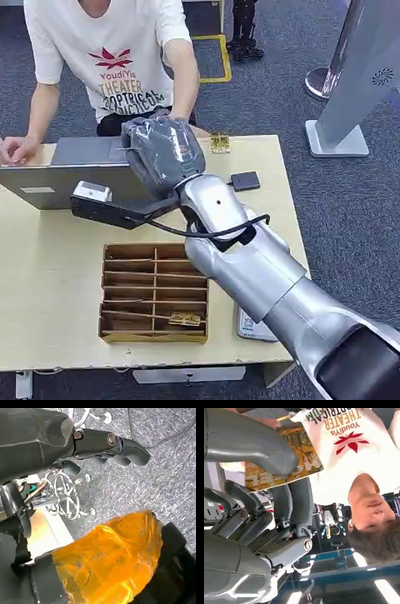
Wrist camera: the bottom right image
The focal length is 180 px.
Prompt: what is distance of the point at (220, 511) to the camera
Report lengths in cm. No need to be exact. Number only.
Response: 142

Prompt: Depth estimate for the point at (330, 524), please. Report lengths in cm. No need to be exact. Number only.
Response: 458

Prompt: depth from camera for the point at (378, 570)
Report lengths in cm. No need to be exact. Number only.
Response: 414

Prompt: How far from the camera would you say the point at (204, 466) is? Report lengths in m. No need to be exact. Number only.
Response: 1.41

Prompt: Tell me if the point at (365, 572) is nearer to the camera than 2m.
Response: No.

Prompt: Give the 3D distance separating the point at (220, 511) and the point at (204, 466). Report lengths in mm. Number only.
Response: 386

